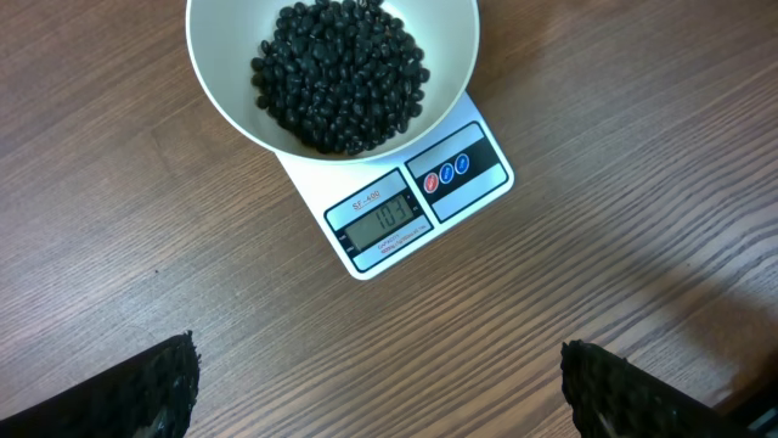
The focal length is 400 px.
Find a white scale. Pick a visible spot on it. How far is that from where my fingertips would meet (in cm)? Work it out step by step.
Where the fingertips would meet: at (385, 359), depth ≈ 9.5 cm
White scale: at (387, 202), depth ≈ 30.5 cm
Forward = object depth - fingertip depth = 30.5 - 9.5 = 21.0 cm
Right of the fingertips ≈ -0.1 cm
Down from the fingertips ≈ -4.7 cm
Total distance = √(forward² + right² + down²) = √(21.0² + (-0.1)² + (-4.7)²) = 21.5 cm
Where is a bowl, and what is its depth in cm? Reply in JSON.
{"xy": [231, 24], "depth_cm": 25.5}
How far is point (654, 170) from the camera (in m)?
0.344
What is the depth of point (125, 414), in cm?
7.1
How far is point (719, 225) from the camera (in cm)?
34.4
